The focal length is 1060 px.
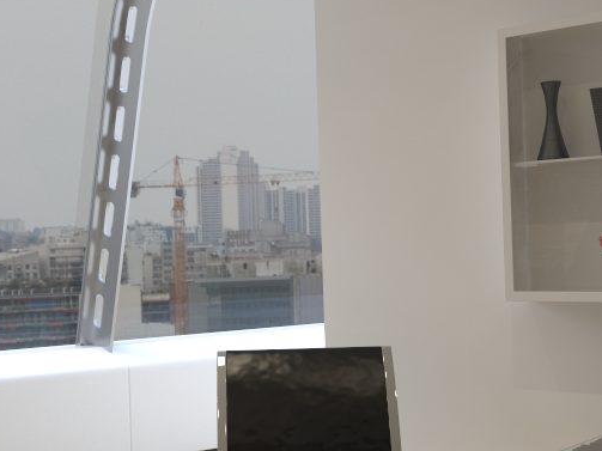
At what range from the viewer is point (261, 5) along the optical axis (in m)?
6.86

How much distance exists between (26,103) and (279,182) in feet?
6.52

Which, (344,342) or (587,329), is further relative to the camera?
(344,342)

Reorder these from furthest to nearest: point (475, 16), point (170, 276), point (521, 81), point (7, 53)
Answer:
point (170, 276) → point (7, 53) → point (475, 16) → point (521, 81)

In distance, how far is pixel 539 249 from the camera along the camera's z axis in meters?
3.57

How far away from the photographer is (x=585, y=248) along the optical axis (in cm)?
347

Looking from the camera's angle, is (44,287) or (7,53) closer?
(7,53)

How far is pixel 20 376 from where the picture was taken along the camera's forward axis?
5.90m

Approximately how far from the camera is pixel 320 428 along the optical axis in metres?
3.64

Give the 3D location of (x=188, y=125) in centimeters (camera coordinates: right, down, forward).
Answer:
(-72, -65, 679)

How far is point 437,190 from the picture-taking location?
400 centimetres

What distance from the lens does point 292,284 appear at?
25.2 feet

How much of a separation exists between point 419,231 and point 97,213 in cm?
300

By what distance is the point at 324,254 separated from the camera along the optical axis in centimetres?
431

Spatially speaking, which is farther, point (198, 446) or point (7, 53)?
point (198, 446)

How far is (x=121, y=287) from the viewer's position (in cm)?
679

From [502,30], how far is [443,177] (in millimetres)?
605

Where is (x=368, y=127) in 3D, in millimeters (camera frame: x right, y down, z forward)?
(261, -384, 4185)

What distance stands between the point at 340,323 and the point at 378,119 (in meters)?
0.83

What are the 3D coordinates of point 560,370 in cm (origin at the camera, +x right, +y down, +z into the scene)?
(89, 50, 370)

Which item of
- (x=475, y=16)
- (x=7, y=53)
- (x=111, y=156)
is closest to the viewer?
(x=475, y=16)

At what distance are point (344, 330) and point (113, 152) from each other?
2662 mm

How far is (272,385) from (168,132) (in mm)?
3301
